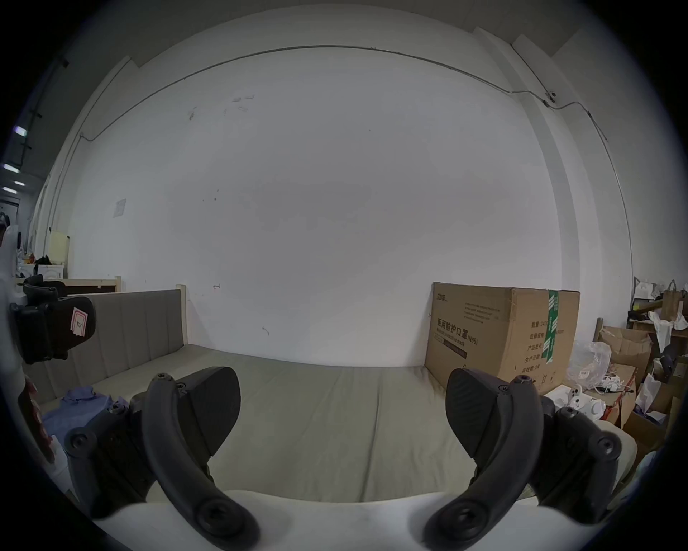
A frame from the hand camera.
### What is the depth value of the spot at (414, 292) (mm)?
1070

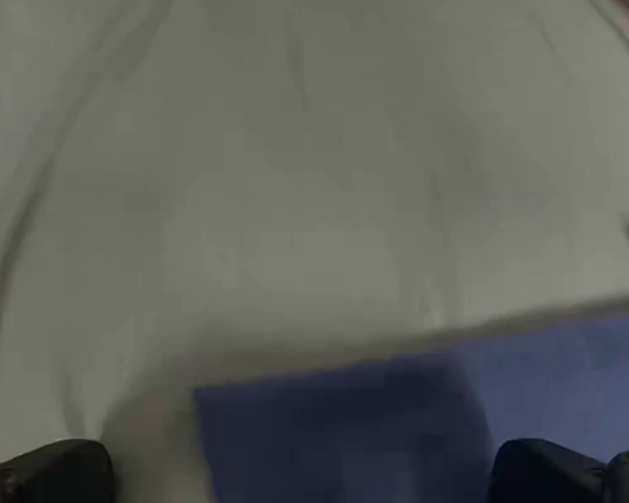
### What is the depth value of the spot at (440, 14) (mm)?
200

